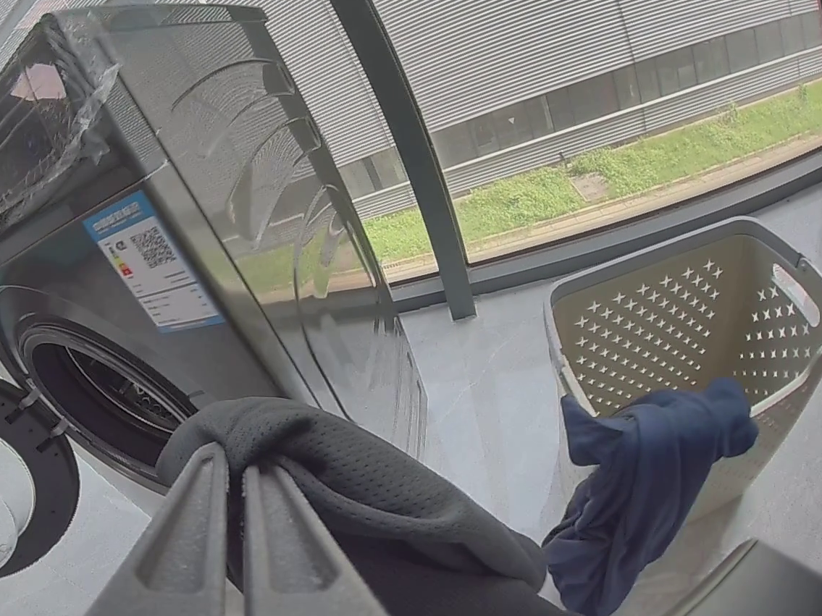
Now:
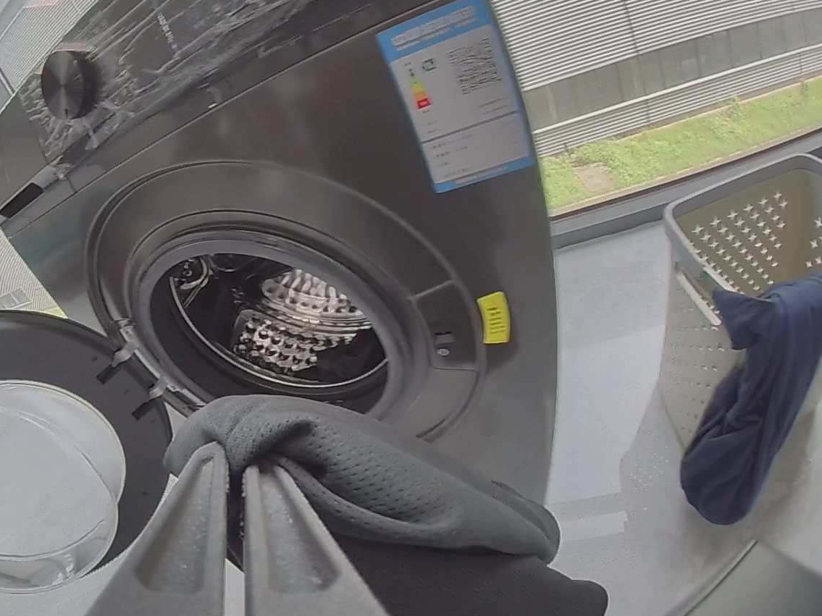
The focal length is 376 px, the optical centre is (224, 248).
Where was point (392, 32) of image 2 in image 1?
[91, 220]
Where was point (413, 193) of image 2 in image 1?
[149, 330]
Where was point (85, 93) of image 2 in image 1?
out of view
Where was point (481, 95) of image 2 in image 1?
[165, 269]
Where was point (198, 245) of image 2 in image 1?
[44, 336]
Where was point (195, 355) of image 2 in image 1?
[89, 401]
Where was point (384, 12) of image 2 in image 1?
[83, 206]
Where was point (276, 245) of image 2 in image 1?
[86, 345]
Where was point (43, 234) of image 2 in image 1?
out of view
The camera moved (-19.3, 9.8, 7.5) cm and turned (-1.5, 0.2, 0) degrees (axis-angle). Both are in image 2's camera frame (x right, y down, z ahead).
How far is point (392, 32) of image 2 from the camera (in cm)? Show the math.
Same point in image 1: (91, 220)
Lens distortion: too large to triangulate
Estimated depth ≈ 18.7 cm
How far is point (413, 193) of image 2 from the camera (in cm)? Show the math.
Same point in image 1: (149, 330)
Lens distortion: too large to triangulate
Estimated depth ≈ 23.7 cm
